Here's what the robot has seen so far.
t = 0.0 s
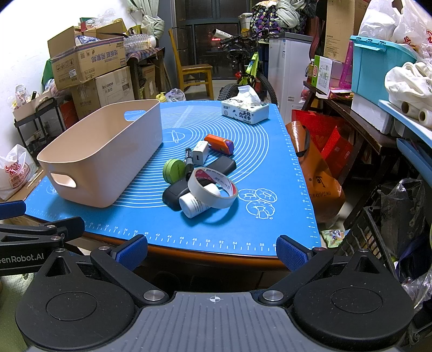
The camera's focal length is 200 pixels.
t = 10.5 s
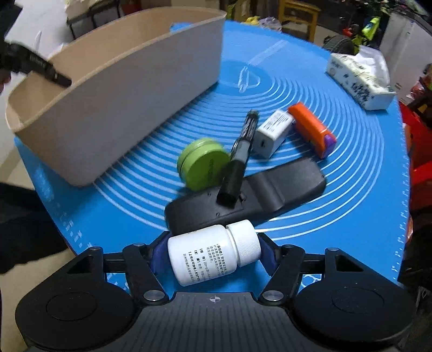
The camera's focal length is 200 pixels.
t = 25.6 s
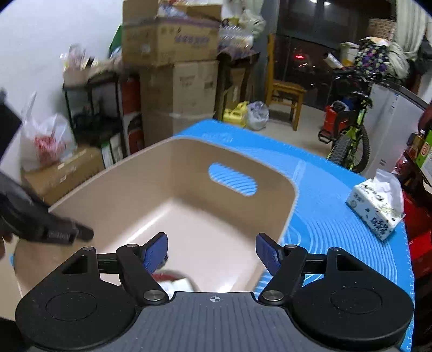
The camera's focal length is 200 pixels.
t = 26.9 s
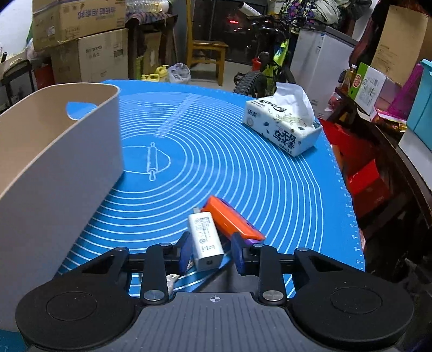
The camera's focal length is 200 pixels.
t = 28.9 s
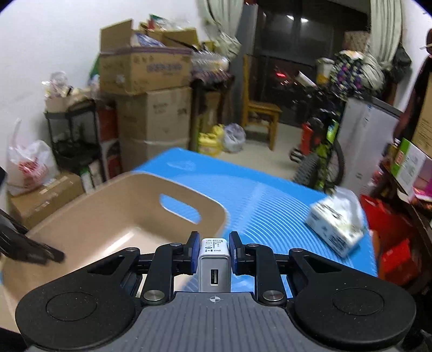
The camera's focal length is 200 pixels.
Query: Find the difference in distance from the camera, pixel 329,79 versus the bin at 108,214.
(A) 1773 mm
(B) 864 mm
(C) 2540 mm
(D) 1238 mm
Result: D
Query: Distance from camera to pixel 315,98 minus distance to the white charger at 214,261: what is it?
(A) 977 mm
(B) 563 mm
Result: A
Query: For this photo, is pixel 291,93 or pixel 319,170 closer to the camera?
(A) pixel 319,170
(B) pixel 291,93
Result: A
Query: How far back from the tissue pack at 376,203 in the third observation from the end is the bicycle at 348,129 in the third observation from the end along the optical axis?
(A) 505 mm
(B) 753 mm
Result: A
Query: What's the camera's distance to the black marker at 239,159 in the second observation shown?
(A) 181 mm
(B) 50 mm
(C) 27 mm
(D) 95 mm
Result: A
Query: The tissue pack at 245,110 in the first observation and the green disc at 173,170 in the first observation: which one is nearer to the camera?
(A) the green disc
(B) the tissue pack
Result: A
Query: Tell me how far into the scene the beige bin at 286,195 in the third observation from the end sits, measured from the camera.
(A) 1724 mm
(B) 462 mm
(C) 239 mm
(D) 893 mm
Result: C
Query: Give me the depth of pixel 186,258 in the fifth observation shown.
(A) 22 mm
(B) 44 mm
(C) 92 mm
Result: C
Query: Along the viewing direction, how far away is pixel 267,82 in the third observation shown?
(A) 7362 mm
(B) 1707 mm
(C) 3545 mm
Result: B
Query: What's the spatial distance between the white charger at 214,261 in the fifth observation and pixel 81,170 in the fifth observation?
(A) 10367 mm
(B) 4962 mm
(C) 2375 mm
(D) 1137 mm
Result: D
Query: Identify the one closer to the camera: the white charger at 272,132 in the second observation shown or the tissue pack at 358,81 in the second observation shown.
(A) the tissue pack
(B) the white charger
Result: B
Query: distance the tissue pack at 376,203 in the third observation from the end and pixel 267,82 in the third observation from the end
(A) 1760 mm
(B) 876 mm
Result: A
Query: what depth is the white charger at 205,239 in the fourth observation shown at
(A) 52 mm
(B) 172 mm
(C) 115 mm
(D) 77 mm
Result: B
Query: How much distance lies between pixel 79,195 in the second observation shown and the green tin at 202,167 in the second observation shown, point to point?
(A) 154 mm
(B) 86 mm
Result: A
